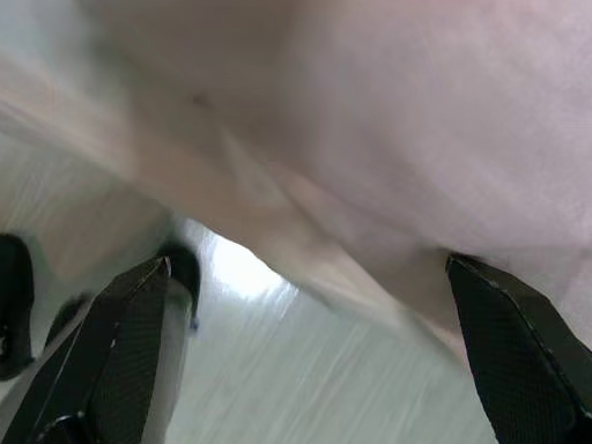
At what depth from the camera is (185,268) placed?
59.4 centimetres

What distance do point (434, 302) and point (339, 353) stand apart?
55.5cm

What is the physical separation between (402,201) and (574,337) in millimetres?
37

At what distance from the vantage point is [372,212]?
0.098 m

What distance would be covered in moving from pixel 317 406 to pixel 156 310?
59.0 cm

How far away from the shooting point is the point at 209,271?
608 mm

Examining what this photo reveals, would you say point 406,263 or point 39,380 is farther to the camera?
point 406,263

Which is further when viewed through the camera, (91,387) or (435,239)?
(435,239)

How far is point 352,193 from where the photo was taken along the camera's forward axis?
0.318 feet

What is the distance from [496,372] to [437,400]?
2.096 feet

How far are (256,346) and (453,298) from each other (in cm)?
54.2

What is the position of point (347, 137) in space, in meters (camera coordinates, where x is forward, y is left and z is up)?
(0.094, -0.010, 0.017)

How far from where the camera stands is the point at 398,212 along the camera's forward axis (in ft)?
0.318

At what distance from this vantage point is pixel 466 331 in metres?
0.102

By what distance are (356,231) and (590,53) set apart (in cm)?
5.0

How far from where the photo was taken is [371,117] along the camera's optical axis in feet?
0.300

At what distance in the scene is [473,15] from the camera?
74 mm

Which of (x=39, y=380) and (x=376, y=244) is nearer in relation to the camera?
(x=39, y=380)

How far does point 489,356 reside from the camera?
92mm

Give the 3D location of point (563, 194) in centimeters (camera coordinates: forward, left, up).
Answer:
(8.6, -4.8, 0.5)

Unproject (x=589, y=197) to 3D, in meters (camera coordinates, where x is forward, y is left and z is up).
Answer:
(0.085, -0.051, 0.004)
